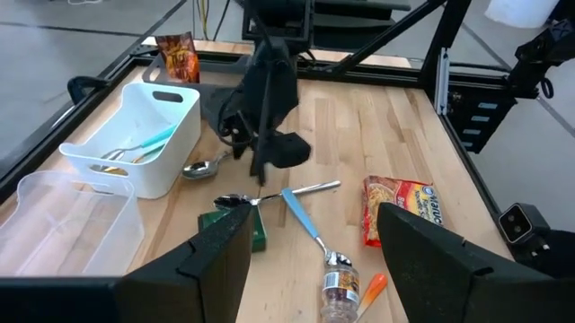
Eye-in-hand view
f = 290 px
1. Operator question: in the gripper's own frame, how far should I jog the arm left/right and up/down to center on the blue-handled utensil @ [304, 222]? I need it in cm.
1cm to the right, then 16cm down
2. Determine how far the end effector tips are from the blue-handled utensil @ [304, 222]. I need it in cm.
31cm
